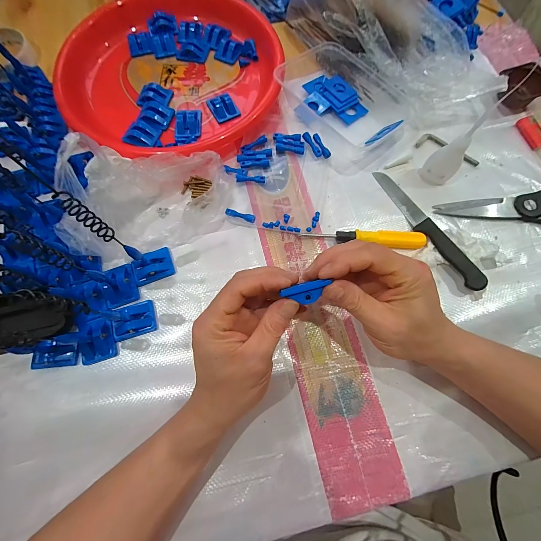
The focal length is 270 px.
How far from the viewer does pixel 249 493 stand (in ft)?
0.811

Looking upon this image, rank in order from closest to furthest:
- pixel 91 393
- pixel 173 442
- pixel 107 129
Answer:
1. pixel 173 442
2. pixel 91 393
3. pixel 107 129

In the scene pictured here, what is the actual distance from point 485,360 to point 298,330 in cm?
16.1

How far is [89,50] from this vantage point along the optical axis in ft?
1.249

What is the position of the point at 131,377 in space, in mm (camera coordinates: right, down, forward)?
(-141, 108, 278)

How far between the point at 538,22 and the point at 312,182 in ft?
3.097

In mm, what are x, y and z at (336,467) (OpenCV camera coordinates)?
(61, 182, 250)

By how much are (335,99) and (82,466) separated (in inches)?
19.75

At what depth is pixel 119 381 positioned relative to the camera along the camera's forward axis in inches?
10.87

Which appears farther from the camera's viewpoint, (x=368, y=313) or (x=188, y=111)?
(x=188, y=111)

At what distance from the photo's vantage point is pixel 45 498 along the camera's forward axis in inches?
9.76

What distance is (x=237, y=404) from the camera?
0.205m

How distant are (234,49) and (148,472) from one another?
0.518 metres

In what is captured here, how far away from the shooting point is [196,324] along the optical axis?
0.212m

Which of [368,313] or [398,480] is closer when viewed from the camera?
[368,313]

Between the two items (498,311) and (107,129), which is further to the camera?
(107,129)

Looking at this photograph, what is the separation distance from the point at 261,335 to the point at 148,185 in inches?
9.01

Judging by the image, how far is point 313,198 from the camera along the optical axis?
331 mm

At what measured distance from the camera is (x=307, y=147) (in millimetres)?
348

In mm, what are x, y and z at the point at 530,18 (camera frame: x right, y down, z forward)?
(704, -683, 697)

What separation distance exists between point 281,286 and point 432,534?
418 mm

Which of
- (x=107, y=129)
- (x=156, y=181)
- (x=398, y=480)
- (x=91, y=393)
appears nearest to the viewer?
(x=398, y=480)

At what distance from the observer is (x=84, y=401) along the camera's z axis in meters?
0.270
